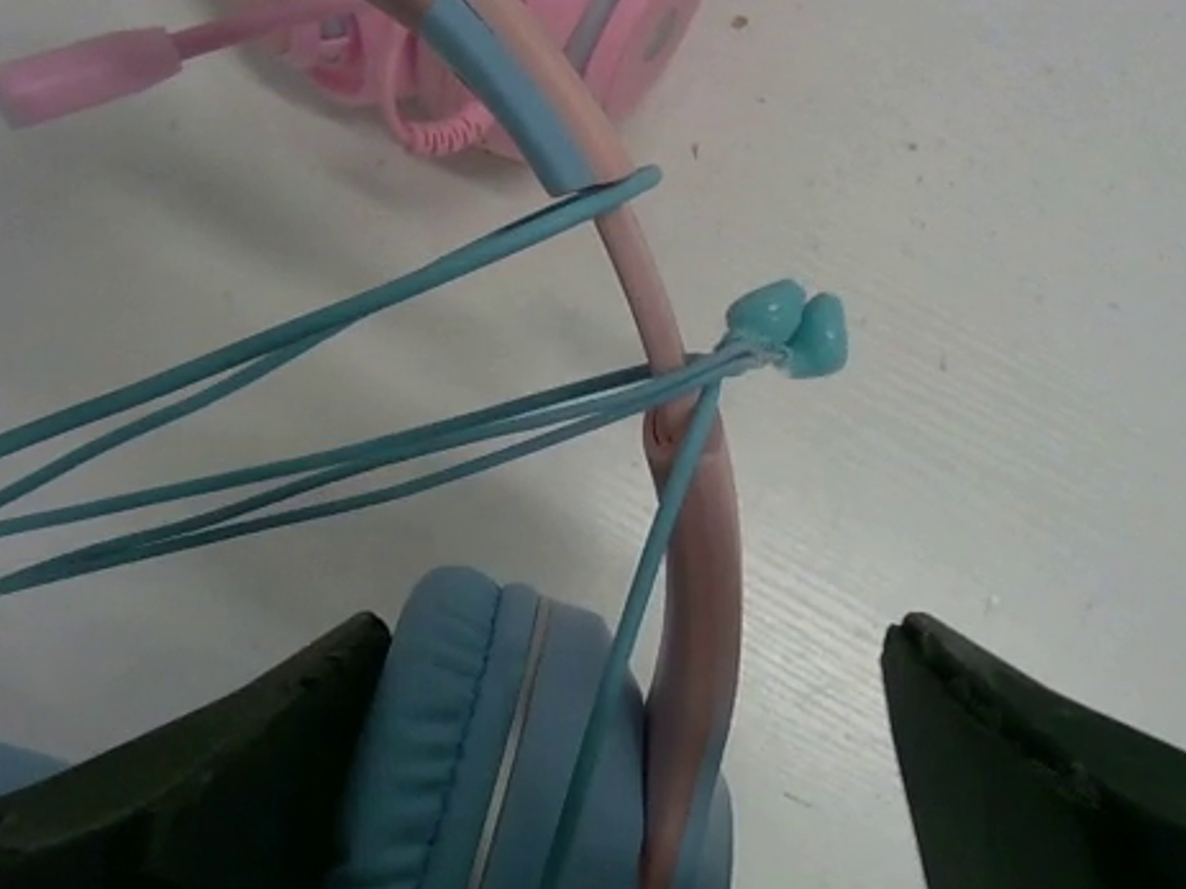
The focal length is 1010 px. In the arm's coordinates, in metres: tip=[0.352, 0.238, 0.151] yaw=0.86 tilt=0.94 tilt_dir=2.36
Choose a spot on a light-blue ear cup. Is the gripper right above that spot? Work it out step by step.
Light-blue ear cup: pixel (480, 710)
Going straight down, the gripper lands at: (636, 626)
Offset right in the image ≈ -0.020 m
Offset up in the image ≈ -0.008 m
Image right, in the arm's axes = (cos(yaw), sin(yaw)) = (cos(0.86), sin(0.86)) = (0.652, 0.758)
Image up, in the arm's axes = (-sin(yaw), cos(yaw)) = (-0.758, 0.652)
Move = offset right × image right + offset up × image up = -0.020 × (0.652, 0.758) + (-0.008) × (-0.758, 0.652) = (-0.007, -0.020) m
Goal = tip + move = (0.352, 0.238) + (-0.007, -0.020) = (0.345, 0.218) m
Length of the move = √((-0.007)² + (-0.020)²) = 0.021 m
Lined up (within 0.02 m)? 0.021 ≥ 0.02, so no
